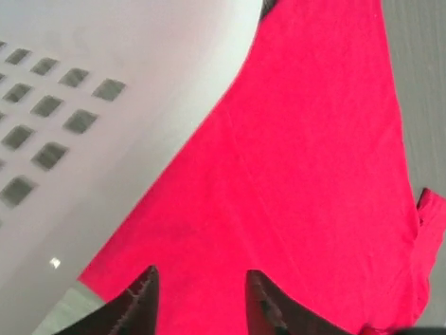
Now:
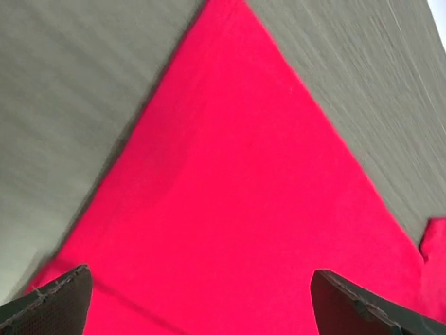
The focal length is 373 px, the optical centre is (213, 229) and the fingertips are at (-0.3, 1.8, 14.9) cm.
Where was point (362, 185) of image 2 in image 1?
[396, 129]
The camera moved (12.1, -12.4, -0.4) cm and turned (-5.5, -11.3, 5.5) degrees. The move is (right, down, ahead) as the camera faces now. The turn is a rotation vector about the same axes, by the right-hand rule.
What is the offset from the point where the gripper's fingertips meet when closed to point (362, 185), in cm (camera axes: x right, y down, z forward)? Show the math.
Same point in image 1: (396, 129)
Lens distortion: small
Without the rotation = (396, 129) rotated by (5.5, 11.3, -5.5) degrees = (493, 49)
Shift in y = 49 - 185 = -136 px
Pixels from centre = 49 - 229 = -180 px
Depth = (focal length × move down - pixels from centre × move ahead) / shift = (373 × (-12.4) - (-180) × (-0.4)) / (-136) = (-4625.2 - 72) / (-136) = -4697.2 / (-136) = 34.5 cm
Right of the camera = (x - centre x) × depth / focal length = (362 - 213) × 34.5 / 373 = 13.8 cm
Down from the camera = (y - centre y) × depth / focal length = (185 - 229) × 34.5 / 373 = -4.1 cm
From the fingertips = (right, down, depth) - fingertips = (13.8, -4.1, 34.5) - (-0.3, 1.8, 14.9) = (14.1, -5.9, 19.6) cm
Would the fingertips close on that exact spot? no
